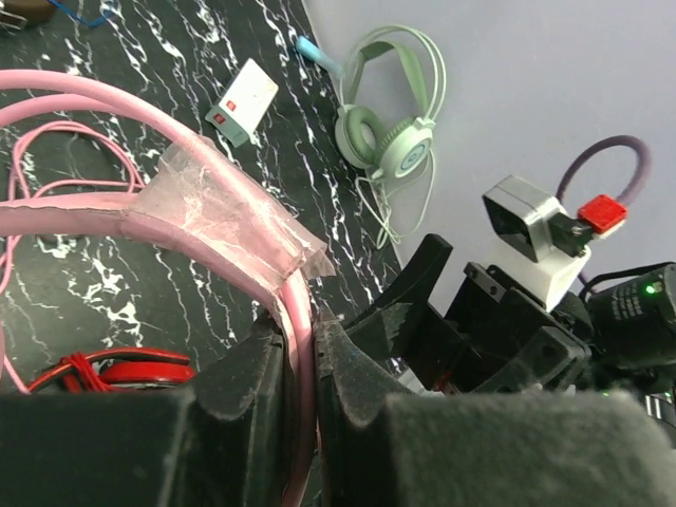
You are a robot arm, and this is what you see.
Which sits further from the lens, the spot at column 396, row 457 or the spot at column 258, row 343? The spot at column 258, row 343
How far from the camera would you say the spot at column 183, row 378 is? 36.8 centimeters
Checking: how far is the spot at column 329, row 205 from my camera right now? 70.7 centimeters
How far away from the viewer does the spot at column 528, row 143 sit? 69.9 centimeters
What's the camera depth reading for the spot at column 588, row 302? 31.9 centimeters
What distance separates the spot at column 656, row 359 from the camera? 29.1 centimeters
Compute the norm of the vector from the spot at column 183, row 378 to the spot at column 258, row 343. 29.8 centimeters
